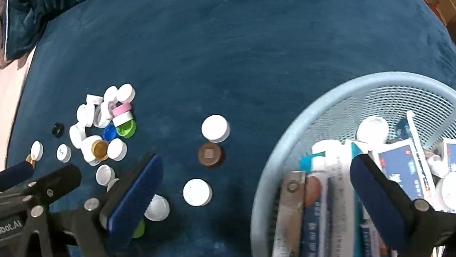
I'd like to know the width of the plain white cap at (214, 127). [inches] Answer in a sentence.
A grasp on the plain white cap at (214, 127) requires a jaw opening of about 1.2 in.
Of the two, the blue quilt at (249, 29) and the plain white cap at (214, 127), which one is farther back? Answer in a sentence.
Between the blue quilt at (249, 29) and the plain white cap at (214, 127), the one lying at greater depth is the blue quilt.
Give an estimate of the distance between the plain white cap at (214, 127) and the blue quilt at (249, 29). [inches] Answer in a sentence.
The Euclidean distance from the plain white cap at (214, 127) to the blue quilt at (249, 29) measures 5.9 in.
